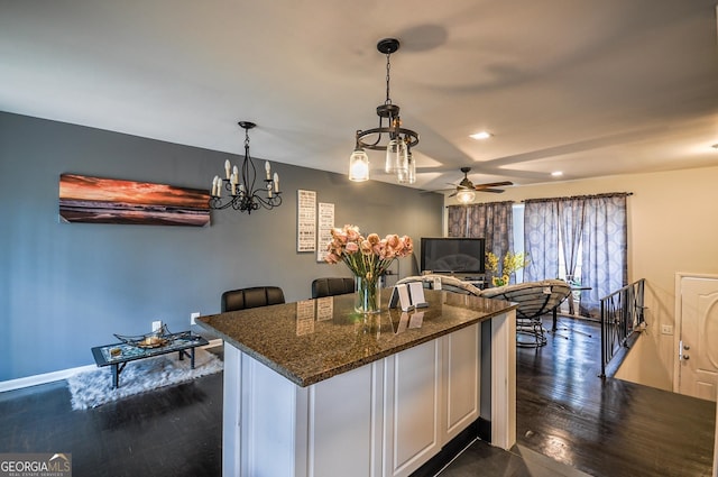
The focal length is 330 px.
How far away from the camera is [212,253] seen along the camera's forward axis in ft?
13.7

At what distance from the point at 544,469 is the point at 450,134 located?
283 centimetres

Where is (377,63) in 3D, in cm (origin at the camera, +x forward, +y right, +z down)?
(202, 11, -107)

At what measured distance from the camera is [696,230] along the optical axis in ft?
15.6

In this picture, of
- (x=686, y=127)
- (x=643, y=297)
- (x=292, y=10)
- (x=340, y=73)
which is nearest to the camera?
(x=292, y=10)

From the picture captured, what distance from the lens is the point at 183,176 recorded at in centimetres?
397

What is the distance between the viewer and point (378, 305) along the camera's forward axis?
2.21m

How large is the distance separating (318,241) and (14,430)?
12.0 feet

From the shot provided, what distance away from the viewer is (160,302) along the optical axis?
3.79 metres

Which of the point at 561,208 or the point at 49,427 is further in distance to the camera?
the point at 561,208

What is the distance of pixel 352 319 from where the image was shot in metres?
1.93

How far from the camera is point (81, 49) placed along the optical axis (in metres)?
1.95

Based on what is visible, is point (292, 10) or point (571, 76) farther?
point (571, 76)

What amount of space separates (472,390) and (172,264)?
11.4ft

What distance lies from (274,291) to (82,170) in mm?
2368

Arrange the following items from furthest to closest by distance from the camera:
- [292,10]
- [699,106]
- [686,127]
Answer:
[686,127]
[699,106]
[292,10]

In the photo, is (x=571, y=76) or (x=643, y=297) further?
(x=643, y=297)

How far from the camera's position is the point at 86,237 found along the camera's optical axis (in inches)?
133

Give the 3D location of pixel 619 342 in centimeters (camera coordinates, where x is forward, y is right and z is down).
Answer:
(430, 340, 136)

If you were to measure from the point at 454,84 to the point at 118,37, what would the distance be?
205 centimetres

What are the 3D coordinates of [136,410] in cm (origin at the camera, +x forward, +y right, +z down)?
(268, -181, 139)

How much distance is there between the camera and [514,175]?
5496mm

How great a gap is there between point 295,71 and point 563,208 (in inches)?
218
